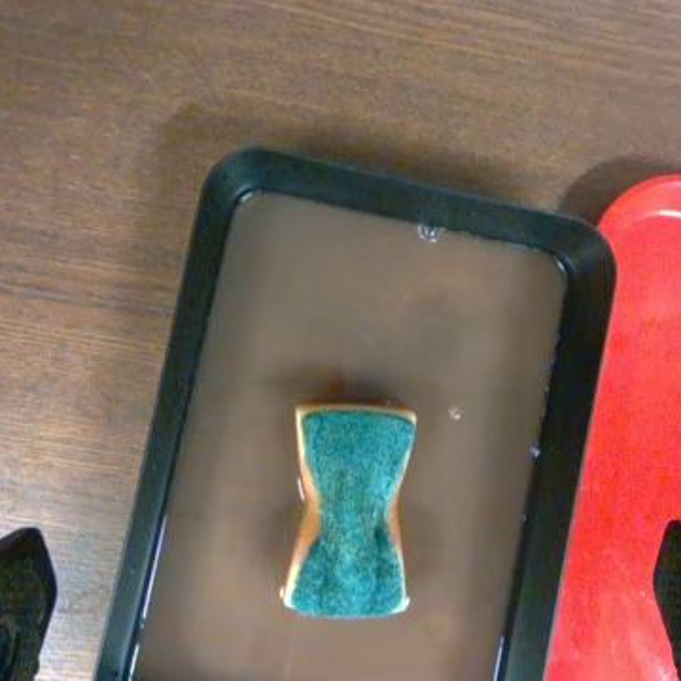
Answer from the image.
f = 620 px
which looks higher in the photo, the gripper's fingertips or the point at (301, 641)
the gripper's fingertips

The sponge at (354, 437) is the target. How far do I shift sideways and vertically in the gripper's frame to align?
left: 1 mm and down: 85 mm

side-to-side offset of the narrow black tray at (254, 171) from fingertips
left: 48 mm

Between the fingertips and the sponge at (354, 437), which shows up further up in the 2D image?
the sponge at (354, 437)

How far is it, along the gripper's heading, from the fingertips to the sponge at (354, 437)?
approx. 155 mm

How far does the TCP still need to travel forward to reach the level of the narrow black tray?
approx. 219 mm

